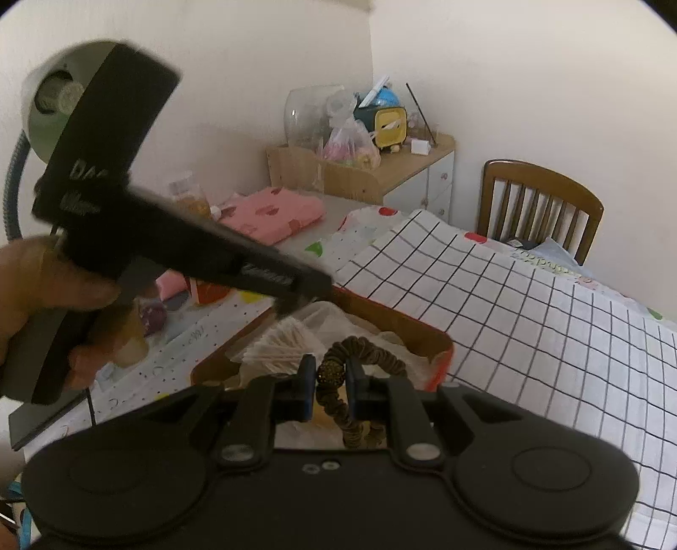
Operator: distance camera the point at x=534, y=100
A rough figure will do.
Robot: Its depth is about 75 cm.
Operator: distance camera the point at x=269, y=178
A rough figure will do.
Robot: Its depth is about 84 cm.
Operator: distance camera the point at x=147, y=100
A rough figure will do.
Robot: Its depth is about 9 cm.
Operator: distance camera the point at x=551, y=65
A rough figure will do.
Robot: Its depth is about 63 cm.
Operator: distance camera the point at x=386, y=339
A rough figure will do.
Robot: Its depth is about 32 cm.
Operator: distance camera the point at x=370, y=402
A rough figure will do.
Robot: Its depth is about 9 cm.
